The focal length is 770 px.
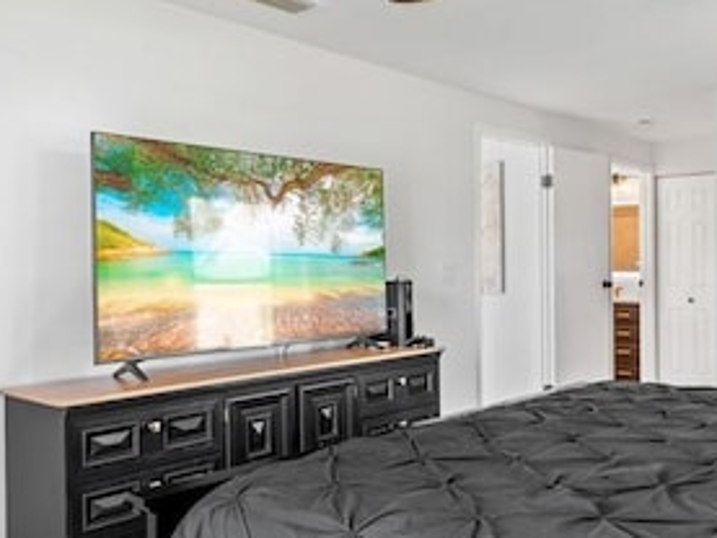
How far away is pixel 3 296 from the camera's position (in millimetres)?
3203

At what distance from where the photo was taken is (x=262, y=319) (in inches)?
149

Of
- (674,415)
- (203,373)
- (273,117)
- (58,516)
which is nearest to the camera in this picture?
(674,415)

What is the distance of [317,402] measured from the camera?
3.56 m

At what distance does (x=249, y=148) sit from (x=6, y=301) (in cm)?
138

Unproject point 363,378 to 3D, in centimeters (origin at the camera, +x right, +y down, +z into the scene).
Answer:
(4, 53, 376)

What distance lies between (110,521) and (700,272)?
5.88 meters

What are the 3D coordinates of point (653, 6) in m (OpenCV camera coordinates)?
(1.39, -1.24, 3.47)

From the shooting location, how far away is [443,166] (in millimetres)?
5038

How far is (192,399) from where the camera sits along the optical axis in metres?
3.14

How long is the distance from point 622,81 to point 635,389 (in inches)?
108

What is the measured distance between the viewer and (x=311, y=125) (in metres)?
4.32

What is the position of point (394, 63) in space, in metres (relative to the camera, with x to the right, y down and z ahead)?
(0.23, -1.22, 4.59)

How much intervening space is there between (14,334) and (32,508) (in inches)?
26.4

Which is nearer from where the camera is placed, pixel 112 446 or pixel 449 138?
pixel 112 446

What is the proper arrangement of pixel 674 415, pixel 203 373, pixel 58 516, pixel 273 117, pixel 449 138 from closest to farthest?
pixel 674 415
pixel 58 516
pixel 203 373
pixel 273 117
pixel 449 138

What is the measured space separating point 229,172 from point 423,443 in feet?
6.29

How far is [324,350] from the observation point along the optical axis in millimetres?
4206

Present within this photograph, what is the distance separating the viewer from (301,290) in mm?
3948

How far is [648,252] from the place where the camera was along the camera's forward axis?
7.26 m

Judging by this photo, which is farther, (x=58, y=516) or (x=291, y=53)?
(x=291, y=53)

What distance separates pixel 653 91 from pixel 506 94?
1028 mm

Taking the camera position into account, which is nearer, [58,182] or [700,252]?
[58,182]
